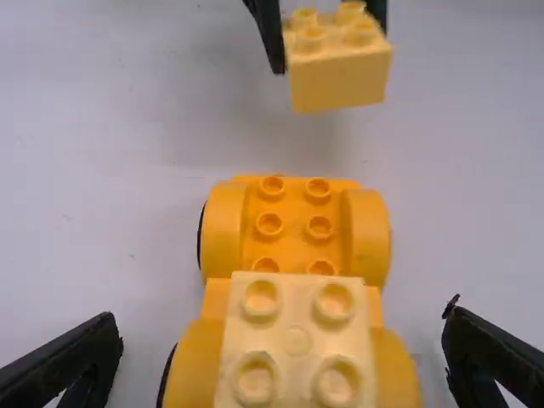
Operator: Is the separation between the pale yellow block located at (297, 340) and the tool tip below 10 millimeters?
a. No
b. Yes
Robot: a.
